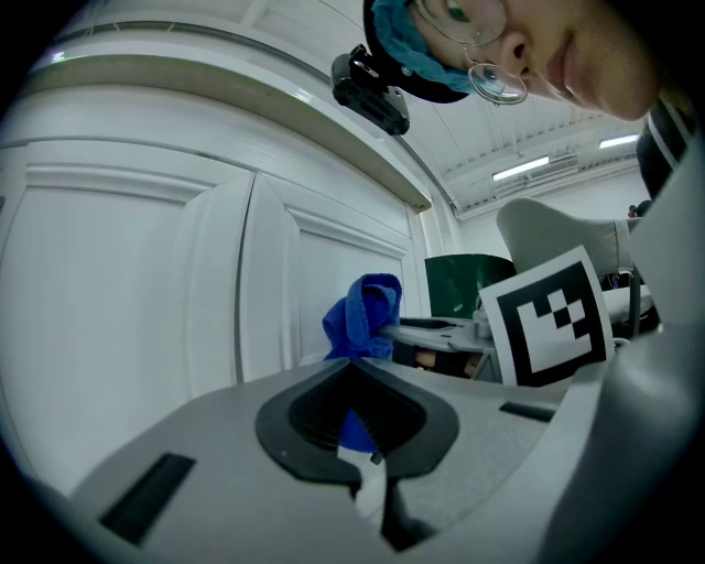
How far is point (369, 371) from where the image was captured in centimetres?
8.5

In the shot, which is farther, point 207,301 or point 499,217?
point 499,217

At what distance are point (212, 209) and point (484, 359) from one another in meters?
0.22

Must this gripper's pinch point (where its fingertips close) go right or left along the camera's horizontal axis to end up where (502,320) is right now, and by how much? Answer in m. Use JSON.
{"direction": "right", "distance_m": 0.074}

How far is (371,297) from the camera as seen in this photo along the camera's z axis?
0.474 ft

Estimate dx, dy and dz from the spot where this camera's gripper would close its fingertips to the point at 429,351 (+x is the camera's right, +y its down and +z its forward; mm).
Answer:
(53, 4, 7)

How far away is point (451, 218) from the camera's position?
3166 mm

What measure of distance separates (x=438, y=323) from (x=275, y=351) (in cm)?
16.3

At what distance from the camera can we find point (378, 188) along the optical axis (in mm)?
283

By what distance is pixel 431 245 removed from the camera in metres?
2.46

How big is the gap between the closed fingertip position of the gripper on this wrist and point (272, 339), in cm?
7.5

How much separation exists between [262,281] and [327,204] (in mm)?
118

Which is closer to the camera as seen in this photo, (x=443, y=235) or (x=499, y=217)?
(x=499, y=217)

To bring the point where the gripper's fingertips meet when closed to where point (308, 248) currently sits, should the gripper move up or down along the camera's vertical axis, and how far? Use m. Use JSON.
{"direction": "up", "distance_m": 0.085}

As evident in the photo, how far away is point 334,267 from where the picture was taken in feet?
0.62

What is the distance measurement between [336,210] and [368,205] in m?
0.08

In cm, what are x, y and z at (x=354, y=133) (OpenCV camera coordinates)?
(0.4, -20.5, 18.9)

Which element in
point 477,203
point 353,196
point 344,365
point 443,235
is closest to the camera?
point 344,365

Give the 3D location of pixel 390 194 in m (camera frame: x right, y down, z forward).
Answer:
(0.079, -0.173, 0.312)

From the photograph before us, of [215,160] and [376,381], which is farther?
[215,160]

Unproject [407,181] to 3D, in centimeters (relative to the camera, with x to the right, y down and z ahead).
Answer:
(11.0, -19.4, 29.1)

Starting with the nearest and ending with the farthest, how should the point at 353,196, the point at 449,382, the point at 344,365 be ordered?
the point at 449,382 → the point at 344,365 → the point at 353,196

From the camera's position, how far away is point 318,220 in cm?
17.3

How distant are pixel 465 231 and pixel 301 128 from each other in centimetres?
448.1

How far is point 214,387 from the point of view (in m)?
0.09

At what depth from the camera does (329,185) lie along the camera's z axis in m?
0.20

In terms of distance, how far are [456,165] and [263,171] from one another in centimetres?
384.1
